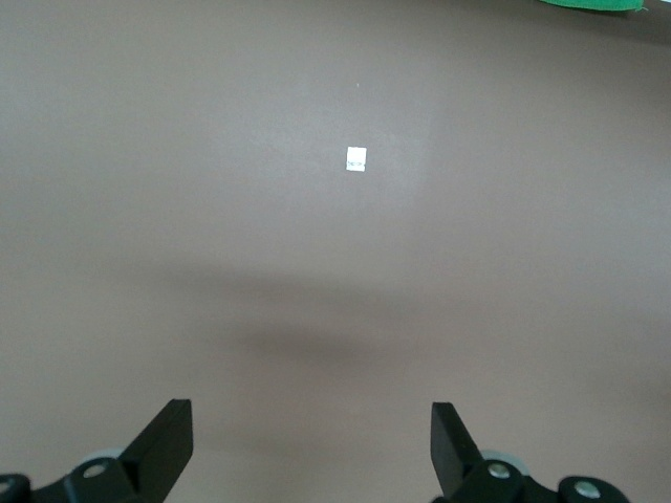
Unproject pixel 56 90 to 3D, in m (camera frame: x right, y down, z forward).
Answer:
(-0.355, -0.208, 0.506)

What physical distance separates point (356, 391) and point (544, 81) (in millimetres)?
493

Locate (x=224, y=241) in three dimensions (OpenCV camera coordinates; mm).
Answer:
(-152, -19, 541)

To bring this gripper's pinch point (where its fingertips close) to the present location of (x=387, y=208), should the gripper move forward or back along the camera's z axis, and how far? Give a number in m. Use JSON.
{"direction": "forward", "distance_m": 0.381}

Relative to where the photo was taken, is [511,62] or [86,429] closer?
[511,62]

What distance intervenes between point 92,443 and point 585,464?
72.3 cm

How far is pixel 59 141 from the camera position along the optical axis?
514mm

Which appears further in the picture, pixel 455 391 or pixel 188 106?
pixel 455 391

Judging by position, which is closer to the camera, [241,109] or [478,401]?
[241,109]

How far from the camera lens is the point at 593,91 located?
1.766ft

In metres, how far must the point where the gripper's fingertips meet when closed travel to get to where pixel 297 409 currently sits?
0.443

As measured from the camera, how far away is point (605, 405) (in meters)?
0.599

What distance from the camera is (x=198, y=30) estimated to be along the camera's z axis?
50.5 centimetres

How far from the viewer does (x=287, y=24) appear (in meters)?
0.509

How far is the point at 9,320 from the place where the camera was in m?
0.540

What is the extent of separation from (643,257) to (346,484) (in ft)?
1.767

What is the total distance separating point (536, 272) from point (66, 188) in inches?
25.24

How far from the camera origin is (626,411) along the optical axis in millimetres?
602

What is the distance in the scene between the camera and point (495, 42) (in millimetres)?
524

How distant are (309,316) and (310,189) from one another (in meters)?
0.174

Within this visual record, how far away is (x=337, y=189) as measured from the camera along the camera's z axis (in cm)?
53.9

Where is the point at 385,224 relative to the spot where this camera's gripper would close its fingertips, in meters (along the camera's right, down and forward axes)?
(0.073, -0.104, 0.384)

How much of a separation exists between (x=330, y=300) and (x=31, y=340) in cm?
40.8

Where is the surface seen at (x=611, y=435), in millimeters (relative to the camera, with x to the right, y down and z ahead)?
(411, 270, 606)

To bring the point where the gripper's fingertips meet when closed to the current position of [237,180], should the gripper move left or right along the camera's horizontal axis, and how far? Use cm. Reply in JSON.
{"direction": "left", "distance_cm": 12.2}
